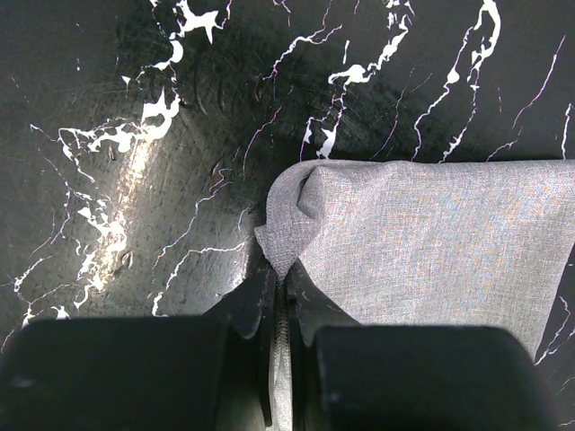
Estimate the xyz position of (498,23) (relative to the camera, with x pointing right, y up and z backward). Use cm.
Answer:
(11.4, 10.6, -18.9)

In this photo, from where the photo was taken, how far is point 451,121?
0.203 meters

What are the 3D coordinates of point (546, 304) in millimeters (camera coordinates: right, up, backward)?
(180, -60, -242)

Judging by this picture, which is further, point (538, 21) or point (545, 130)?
point (545, 130)

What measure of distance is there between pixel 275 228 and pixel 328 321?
0.194ft

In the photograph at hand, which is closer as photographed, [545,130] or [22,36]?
[22,36]

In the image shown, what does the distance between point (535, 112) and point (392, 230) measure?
0.367 feet

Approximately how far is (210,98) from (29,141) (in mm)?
95

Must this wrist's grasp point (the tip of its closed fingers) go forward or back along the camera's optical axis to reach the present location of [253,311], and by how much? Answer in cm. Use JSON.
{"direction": "back", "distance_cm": 6.4}

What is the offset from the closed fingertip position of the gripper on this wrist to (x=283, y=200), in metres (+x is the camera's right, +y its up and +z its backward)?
(-0.001, 0.028, -0.016)

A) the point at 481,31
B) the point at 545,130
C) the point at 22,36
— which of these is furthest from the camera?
the point at 545,130

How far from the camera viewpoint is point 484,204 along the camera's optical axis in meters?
0.209

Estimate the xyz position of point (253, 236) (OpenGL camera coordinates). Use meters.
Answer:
(-0.021, -0.011, -0.209)

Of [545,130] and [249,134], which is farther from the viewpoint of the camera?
[545,130]

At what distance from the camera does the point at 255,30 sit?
0.174 metres

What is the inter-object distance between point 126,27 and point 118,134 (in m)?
0.051

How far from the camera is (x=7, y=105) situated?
0.170 metres

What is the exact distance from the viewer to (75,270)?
0.659 ft

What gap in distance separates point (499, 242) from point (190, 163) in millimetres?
198

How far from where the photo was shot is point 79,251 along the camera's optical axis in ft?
0.649

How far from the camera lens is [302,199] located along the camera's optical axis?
0.176 metres

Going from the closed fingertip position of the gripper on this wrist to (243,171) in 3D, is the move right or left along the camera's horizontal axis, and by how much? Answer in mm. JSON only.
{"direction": "left", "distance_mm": 23}

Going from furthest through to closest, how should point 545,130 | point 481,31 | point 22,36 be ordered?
1. point 545,130
2. point 481,31
3. point 22,36

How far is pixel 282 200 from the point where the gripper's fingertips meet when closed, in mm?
32

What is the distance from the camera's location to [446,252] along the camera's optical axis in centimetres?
22.0

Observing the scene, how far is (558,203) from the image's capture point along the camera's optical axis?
21.6 cm

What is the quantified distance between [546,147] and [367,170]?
124mm
